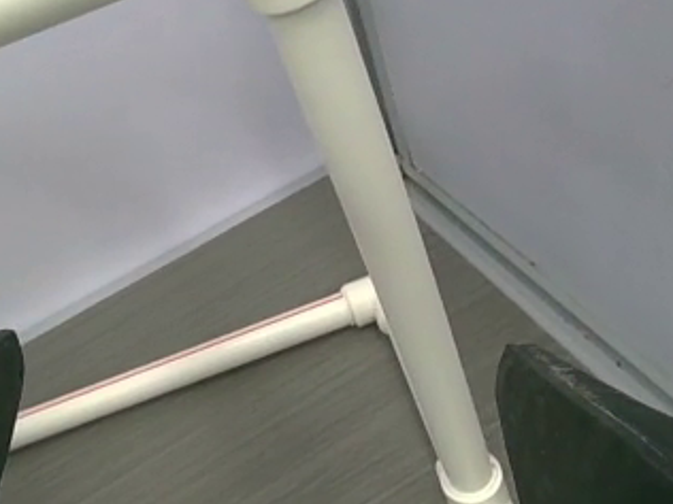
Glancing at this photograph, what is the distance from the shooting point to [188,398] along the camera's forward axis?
61.6 cm

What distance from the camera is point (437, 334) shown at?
0.361m

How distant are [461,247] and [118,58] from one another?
315mm

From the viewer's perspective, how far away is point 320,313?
0.614m

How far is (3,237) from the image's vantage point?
0.696m

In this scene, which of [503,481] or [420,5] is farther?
[420,5]

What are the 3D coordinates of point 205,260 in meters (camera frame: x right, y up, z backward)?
(-0.116, -0.008, -0.729)

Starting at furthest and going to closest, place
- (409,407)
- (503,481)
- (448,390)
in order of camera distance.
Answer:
(409,407), (503,481), (448,390)

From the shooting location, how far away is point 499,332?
588 millimetres

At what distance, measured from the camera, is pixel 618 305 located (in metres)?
0.592

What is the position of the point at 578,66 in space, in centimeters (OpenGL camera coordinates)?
(13.9, 10.7, -49.5)

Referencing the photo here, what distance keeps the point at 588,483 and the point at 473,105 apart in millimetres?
551

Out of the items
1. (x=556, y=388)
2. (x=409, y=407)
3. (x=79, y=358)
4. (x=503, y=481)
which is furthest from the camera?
(x=79, y=358)

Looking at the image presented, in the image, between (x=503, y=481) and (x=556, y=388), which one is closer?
(x=556, y=388)

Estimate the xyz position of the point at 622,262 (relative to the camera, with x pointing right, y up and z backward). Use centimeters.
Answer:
(18.6, -0.7, -55.9)

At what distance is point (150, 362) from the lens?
655mm

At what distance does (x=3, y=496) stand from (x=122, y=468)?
0.096m

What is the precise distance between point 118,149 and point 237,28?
0.145 m

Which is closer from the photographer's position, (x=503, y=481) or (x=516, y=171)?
(x=503, y=481)

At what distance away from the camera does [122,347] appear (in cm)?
67.6

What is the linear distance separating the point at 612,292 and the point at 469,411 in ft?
0.748

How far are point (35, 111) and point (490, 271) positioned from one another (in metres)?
0.380

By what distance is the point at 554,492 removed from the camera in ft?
0.407
